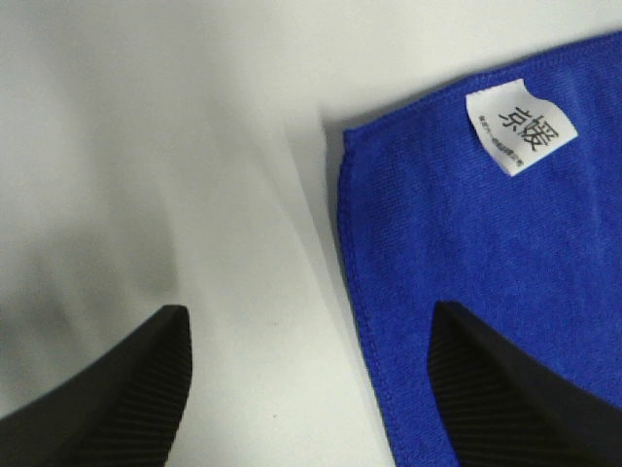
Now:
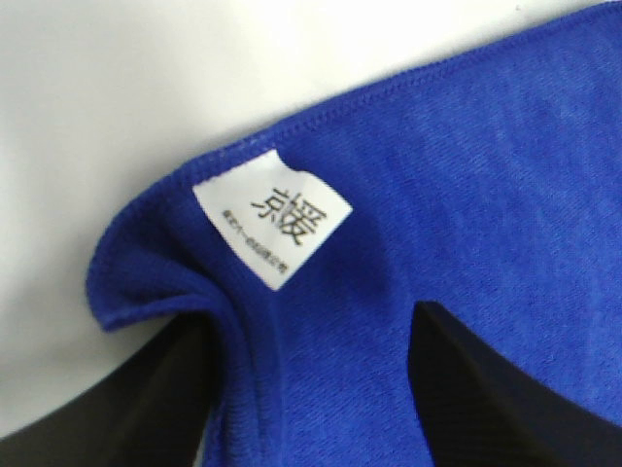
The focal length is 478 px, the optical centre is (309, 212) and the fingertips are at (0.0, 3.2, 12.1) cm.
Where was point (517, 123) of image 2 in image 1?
out of view
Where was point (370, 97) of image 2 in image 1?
[593, 48]
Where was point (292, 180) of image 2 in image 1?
[531, 103]
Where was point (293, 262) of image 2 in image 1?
[528, 161]
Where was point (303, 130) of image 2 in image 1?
[545, 67]
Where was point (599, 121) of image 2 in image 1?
out of view
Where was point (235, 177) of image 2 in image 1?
[492, 94]
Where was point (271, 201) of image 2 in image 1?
[513, 116]
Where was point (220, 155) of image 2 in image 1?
[488, 76]
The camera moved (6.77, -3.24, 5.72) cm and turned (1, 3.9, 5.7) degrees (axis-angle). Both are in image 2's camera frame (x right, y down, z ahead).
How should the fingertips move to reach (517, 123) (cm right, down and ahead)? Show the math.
In image 1: out of view, so can't triangulate
Estimated depth ≈ 15.5 cm
Right of the camera = (x − centre x) × depth / focal length = (517 − 309) × 15.5 / 478 = 6.7 cm
Down from the camera = (y − centre y) × depth / focal length = (123 − 212) × 15.5 / 478 = -2.9 cm
From the fingertips = (right, down, depth) − fingertips = (6.7, -2.9, 15.5) − (0.0, 3.2, 12.1) = (6.7, -6.1, 3.4) cm
Is that point where the fingertips would close? no
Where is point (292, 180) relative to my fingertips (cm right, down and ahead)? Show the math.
In image 1: (531, 103)
Lens distortion: small
With the camera's turn undone = (531, 103) rotated by (-1, -3.9, -5.7) degrees = (481, 95)
Disparity in x = 481 − 292 = 189 px
Pixels from centre = 481 − 309 = 172 px
Depth = (focal length × move right − pixels from centre × move ahead) / disparity = (478 × 6.77 − 172 × 5.72) / 189 = (3236.06 − 983.84) / 189 = 2252.22 / 189 = 11.9 cm
Right of the camera = (x − centre x) × depth / focal length = (292 − 309) × 11.9 / 478 = -0.4 cm
Down from the camera = (y − centre y) × depth / focal length = (180 − 212) × 11.9 / 478 = -0.8 cm
From the fingertips = (right, down, depth) − fingertips = (-0.4, -0.8, 11.9) − (0.0, 3.2, 12.1) = (-0.4, -4.0, -0.2) cm
Is that point where the fingertips would close? no
